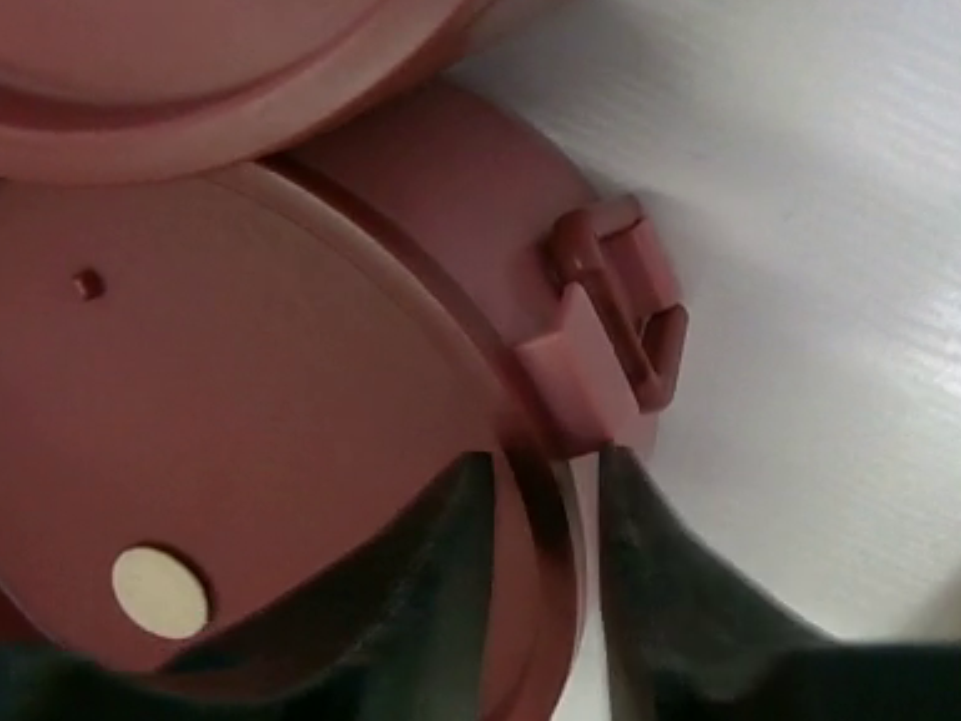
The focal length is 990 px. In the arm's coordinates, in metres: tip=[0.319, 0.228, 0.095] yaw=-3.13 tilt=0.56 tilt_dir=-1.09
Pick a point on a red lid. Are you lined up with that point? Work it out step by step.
Red lid: at (193, 370)
Spot straight below the gripper: (642, 317)
Gap right in the picture ~ -0.064 m
Gap up in the picture ~ 0.008 m, after correcting for the viewing angle (in raw pixels, the point is below the landing spot)
Picture right, in the arm's axes = (cos(yaw), sin(yaw)) = (cos(-3.13), sin(-3.13)) = (-1.000, -0.012)
Picture up, in the arm's axes = (-sin(yaw), cos(yaw)) = (0.012, -1.000)
Move = gap right * picture right + gap up * picture up = -0.064 * (-1.000, -0.012) + 0.008 * (0.012, -1.000) = (0.064, -0.007) m
Target = tip + move = (0.319, 0.228) + (0.064, -0.007) = (0.383, 0.221) m
Distance to move = sqrt(0.064**2 + (-0.007)**2) = 0.064 m
Lined up (within 0.02 m)? 0.064 >= 0.02, so no
